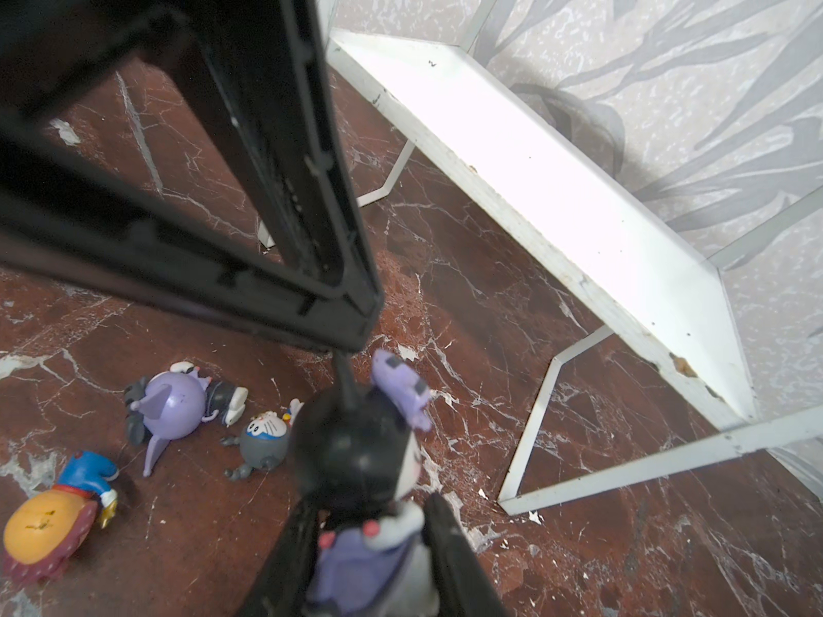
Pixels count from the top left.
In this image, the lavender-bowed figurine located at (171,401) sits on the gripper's left.
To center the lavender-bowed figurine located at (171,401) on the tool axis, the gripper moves 10.0 centimetres to the left and 3.4 centimetres down.
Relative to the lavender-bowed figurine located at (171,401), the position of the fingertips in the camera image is lower.
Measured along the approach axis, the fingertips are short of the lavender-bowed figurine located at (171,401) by 8.1 centimetres.
